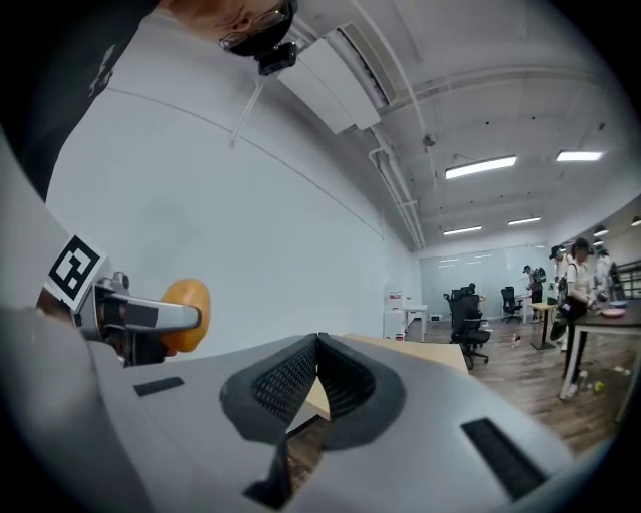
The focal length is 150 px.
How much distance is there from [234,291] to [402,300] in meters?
2.260

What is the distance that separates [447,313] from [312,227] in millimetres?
5062

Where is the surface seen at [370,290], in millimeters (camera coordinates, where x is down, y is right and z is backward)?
(417, 625, -1868)

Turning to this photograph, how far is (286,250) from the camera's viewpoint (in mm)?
945

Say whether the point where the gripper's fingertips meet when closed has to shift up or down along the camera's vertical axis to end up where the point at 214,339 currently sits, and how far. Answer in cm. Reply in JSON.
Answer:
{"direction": "down", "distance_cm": 31.7}

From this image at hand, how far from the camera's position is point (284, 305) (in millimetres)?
885

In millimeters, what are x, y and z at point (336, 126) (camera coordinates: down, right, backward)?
(-1286, 143, -1206)

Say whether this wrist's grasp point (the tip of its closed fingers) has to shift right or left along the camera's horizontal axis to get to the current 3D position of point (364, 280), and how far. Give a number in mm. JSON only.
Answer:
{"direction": "right", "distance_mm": 518}

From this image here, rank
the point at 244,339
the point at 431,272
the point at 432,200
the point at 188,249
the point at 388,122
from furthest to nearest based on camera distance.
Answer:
1. the point at 431,272
2. the point at 432,200
3. the point at 388,122
4. the point at 244,339
5. the point at 188,249

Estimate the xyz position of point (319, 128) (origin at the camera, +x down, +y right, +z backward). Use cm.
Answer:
(-147.0, -1.6, -141.4)

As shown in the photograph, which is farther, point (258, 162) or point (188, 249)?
point (258, 162)

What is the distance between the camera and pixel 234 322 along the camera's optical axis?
643 mm

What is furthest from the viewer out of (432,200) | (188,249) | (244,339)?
(432,200)

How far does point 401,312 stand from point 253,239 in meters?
2.236

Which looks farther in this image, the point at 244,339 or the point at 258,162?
the point at 258,162

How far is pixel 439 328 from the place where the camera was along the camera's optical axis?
3.276 meters

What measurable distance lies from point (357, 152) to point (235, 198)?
200.3 cm

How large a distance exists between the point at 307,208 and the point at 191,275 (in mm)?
883

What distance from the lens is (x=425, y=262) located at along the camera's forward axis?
169.87 inches

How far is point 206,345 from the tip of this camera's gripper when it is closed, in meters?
0.734

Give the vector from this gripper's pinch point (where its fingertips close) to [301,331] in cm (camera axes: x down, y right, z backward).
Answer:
(44.6, -12.5, -85.6)

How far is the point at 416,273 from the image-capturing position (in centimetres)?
443.9

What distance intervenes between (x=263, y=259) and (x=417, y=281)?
499.6 cm

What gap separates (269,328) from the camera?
78.4 centimetres

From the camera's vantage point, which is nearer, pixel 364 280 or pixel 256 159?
pixel 256 159

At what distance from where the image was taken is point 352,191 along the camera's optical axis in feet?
5.846

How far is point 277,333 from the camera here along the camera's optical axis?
82.0 centimetres
